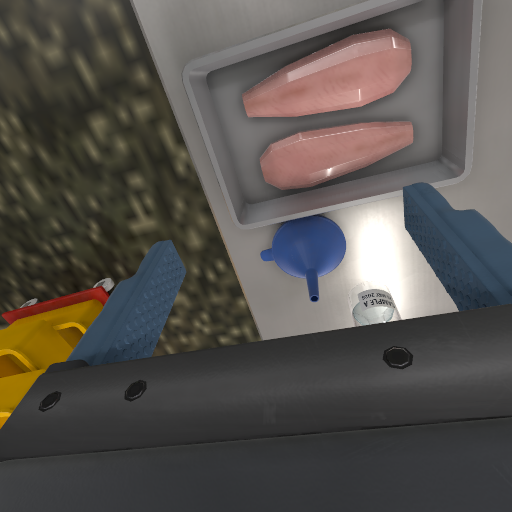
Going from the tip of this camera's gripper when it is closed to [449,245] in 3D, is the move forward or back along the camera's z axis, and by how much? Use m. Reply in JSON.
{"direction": "back", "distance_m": 0.054}

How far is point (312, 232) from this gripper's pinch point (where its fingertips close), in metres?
0.329

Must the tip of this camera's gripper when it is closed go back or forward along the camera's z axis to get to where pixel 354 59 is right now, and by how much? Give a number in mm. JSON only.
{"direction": "forward", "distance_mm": 205}

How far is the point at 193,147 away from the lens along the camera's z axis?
1.461 ft

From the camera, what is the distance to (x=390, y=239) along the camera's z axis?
1.643ft

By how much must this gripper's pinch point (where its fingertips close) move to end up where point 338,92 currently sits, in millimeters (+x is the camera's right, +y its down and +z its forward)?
(82, -176, 224)

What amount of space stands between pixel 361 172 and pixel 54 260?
1675 mm

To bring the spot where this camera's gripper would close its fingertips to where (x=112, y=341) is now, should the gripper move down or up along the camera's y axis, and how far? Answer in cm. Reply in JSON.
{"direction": "down", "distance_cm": 3.8}

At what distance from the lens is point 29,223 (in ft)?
5.055

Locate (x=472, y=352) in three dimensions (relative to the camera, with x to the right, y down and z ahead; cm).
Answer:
(3.5, 1.6, 5.3)

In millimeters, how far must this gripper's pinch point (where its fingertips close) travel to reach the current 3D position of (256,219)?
301

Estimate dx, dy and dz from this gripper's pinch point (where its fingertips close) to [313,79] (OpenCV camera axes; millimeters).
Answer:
(52, -189, 220)

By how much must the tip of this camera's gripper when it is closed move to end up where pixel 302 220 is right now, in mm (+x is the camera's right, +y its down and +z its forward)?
(55, -41, 329)

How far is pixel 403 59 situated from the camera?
35.7 centimetres

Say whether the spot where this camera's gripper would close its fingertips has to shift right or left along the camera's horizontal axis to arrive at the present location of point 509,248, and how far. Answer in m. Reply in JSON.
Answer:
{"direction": "right", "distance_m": 0.055}

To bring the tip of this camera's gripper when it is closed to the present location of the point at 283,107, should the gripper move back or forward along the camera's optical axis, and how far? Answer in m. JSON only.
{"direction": "forward", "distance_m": 0.240}

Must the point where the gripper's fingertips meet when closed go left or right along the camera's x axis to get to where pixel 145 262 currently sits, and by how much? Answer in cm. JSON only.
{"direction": "left", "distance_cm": 6.1}

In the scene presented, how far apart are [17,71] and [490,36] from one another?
145.7cm

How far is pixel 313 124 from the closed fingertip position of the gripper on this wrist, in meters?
0.312

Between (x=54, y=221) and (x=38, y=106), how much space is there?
504 mm
